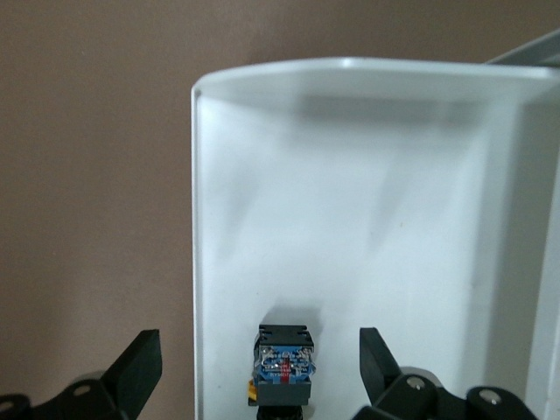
<question>Depth of the button near (281, 364) from the viewer? In cm, please.</question>
<answer>Maybe 21 cm.</answer>
<question>Quick one: depth of the spot at pixel (373, 178)? In cm, please.</question>
<answer>Depth: 22 cm.</answer>
<question>How do the spot at pixel (244, 88) and the spot at pixel (55, 244) compare, which is closer to the camera?</question>
<answer>Closer: the spot at pixel (244, 88)</answer>
<question>Report the depth value at the spot at pixel (139, 175). In cm, please.</question>
<answer>Maybe 28 cm.</answer>
<question>does the spot at pixel (51, 280) exceed 60 cm in distance from the camera
Yes or no?</question>
<answer>no</answer>
<question>Is it more than 10 cm from the camera to the spot at pixel (186, 77)? Yes or no?</question>
<answer>yes</answer>
<question>Looking at this photo, what's the depth of the spot at pixel (175, 133)? In cm, please.</question>
<answer>Depth: 28 cm.</answer>
<question>What distance is there between the spot at pixel (55, 244) and the button near (281, 364)? In cm, please.</question>
<answer>Around 22 cm.</answer>
